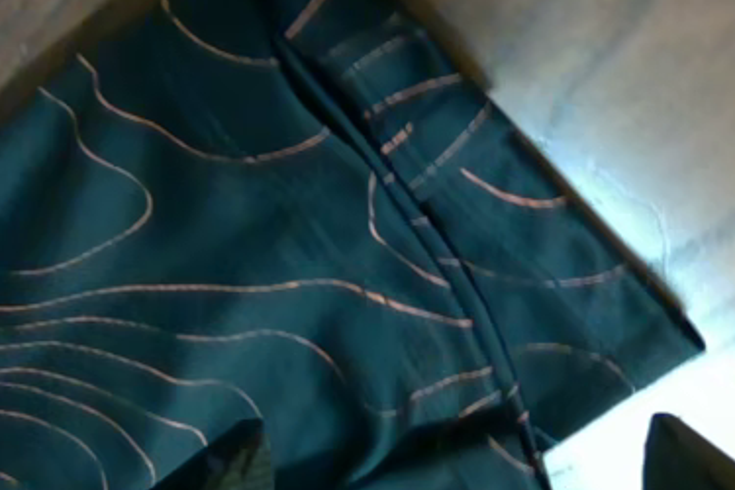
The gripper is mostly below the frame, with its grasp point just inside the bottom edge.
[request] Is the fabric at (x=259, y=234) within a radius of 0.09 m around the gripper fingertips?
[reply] Yes.
